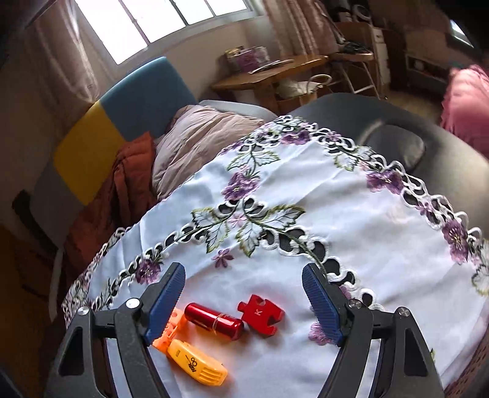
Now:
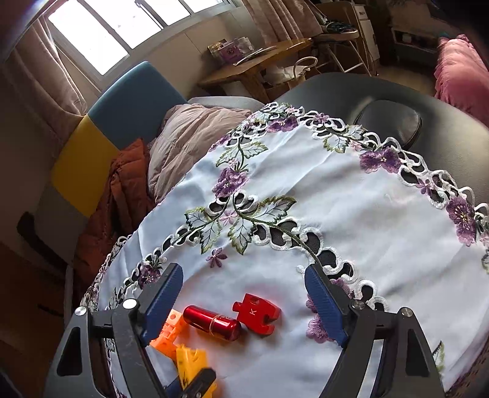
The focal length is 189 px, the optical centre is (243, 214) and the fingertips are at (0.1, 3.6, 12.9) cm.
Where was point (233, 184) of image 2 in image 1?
[243, 189]
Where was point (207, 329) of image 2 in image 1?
[209, 327]
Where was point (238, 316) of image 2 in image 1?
[242, 316]
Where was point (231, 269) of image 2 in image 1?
[237, 271]
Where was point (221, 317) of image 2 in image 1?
[225, 316]
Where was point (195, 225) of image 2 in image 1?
[202, 225]
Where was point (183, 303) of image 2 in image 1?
[185, 301]
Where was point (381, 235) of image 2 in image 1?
[382, 249]
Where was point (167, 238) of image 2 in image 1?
[170, 234]
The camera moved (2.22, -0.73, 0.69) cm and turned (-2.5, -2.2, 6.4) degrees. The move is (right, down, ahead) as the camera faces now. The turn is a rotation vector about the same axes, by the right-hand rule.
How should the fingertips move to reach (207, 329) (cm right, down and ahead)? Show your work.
Same point in image 1: (209, 327)
Lens distortion: too large to triangulate
Depth by eye ≈ 16.5 cm
Right of the camera ≈ -3.7 cm
Down from the camera ≈ 11.8 cm
Offset = (right, down, depth) - fingertips = (-3.7, 11.8, 16.5) - (0.1, 3.6, 12.9) = (-3.8, 8.2, 3.6) cm
Between the fingers? no
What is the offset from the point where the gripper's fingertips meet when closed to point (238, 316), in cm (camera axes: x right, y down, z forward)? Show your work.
Same point in image 1: (242, 316)
Lens distortion: too large to triangulate
Depth by eye ≈ 16.6 cm
Right of the camera ≈ -0.5 cm
Down from the camera ≈ 10.1 cm
Offset = (right, down, depth) - fingertips = (-0.5, 10.1, 16.6) - (0.1, 3.6, 12.9) = (-0.6, 6.5, 3.7) cm
Between the fingers? no
